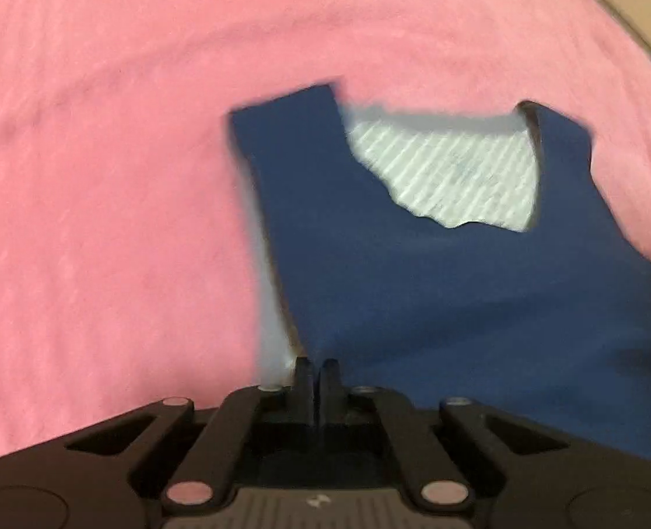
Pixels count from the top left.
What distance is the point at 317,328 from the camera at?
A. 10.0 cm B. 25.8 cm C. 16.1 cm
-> C. 16.1 cm
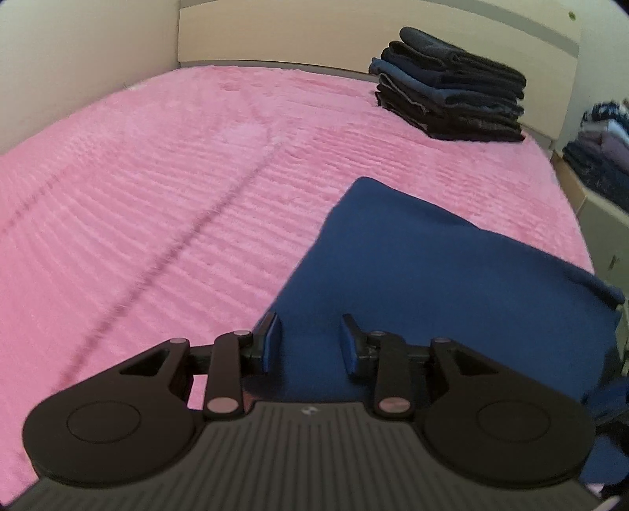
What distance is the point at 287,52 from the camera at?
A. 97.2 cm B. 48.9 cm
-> A. 97.2 cm
